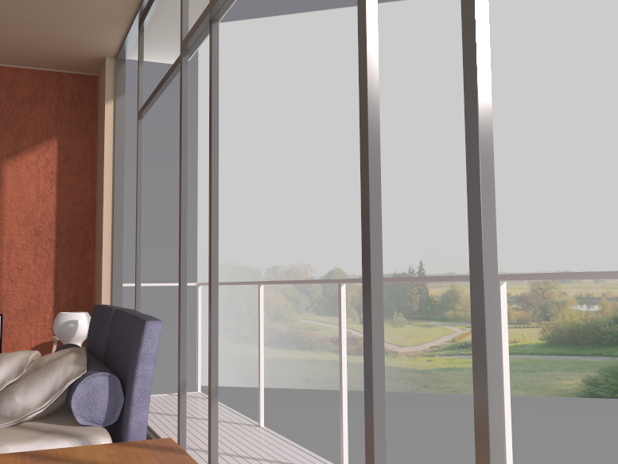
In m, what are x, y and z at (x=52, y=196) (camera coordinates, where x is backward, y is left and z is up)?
(-6.74, 2.44, 0.33)

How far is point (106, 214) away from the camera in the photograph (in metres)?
6.36

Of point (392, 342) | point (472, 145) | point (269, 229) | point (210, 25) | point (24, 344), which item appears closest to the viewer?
point (472, 145)

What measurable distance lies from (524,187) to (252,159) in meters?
9.04

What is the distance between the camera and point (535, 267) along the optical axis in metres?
21.4

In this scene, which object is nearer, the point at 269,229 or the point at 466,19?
the point at 466,19

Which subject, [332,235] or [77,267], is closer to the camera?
[77,267]

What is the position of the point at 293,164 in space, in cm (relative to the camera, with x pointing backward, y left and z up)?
(-2384, 54, 229)

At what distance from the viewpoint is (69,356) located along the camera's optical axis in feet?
8.95

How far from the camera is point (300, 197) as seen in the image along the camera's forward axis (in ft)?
77.7

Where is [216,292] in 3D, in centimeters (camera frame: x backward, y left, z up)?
(-341, 44, -29)

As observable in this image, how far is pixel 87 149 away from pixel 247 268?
17278 mm

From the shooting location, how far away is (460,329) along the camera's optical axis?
2188 cm

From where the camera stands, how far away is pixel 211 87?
11.4 feet

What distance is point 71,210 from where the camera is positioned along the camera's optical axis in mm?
6797

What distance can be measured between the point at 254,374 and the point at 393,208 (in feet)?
23.7

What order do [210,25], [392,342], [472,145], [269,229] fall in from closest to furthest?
1. [472,145]
2. [210,25]
3. [392,342]
4. [269,229]

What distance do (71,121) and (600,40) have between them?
741 inches

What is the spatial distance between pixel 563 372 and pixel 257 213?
10.9m

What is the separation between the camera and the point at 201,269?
24529 millimetres

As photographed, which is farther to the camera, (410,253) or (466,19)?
(410,253)

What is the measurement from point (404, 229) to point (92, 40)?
17358 mm

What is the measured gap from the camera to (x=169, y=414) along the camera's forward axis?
5.47 m
